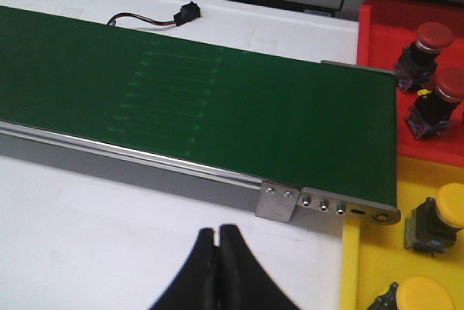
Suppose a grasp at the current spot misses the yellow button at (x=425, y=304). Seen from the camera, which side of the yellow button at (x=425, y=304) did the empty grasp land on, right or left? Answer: left
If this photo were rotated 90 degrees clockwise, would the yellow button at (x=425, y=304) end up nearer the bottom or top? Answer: bottom
